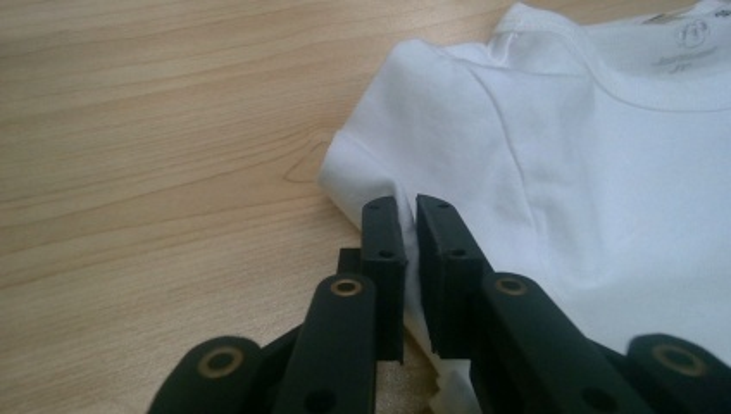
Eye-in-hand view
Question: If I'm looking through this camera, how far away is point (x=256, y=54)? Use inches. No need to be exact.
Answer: Roughly 6 in.

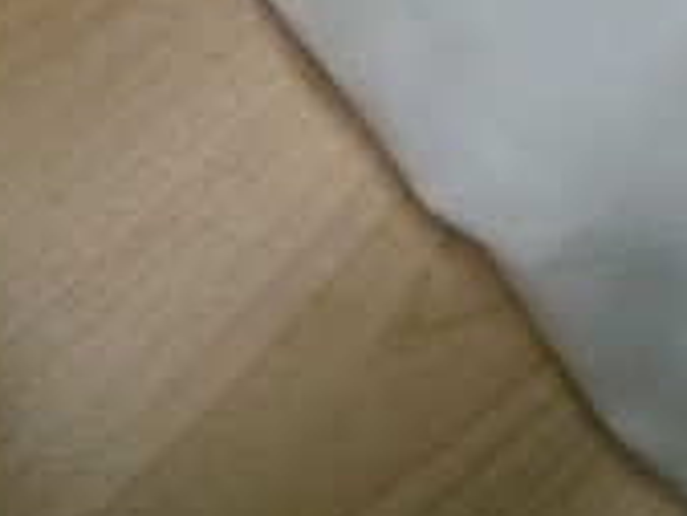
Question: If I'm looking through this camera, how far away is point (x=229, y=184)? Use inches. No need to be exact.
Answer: Roughly 4 in.

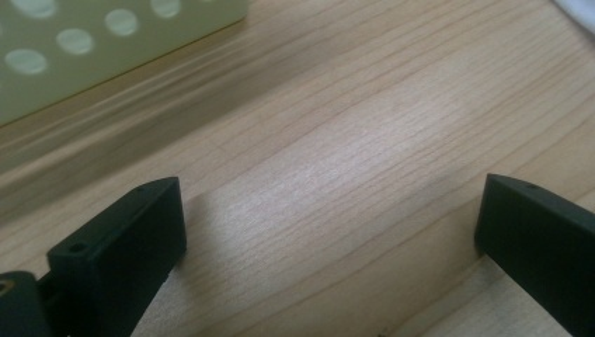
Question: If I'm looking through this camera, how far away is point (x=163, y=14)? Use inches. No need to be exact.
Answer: Roughly 4 in.

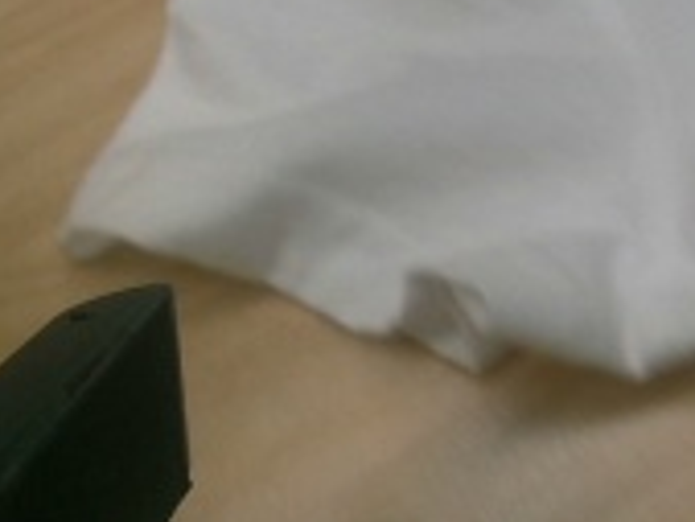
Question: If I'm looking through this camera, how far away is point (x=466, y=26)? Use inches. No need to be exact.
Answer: Roughly 7 in.

